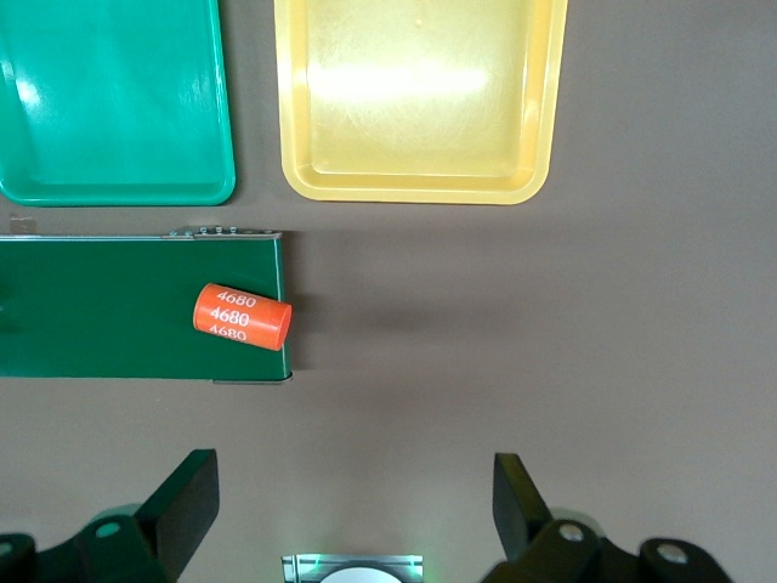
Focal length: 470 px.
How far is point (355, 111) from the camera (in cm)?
47.5
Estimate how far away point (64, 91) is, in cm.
47.6
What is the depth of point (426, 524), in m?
0.633
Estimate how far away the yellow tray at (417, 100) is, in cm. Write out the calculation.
True size ~ 26.4 cm
Edges: (279, 102), (555, 102)
Size in the image = 555 - 279 = 276 px
Distance = focal length * true size / size in the image = 470 * 26.4 / 276 = 45.0 cm
